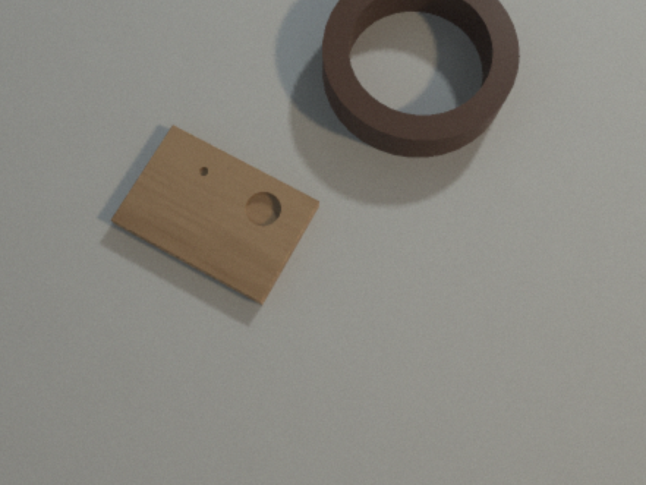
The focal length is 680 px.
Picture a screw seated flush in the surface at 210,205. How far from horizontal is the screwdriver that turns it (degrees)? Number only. 90
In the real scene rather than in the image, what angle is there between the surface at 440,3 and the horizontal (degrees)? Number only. 90
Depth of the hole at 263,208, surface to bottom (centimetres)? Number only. 0.4
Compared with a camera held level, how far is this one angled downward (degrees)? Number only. 76
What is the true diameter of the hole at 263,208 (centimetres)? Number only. 1.9
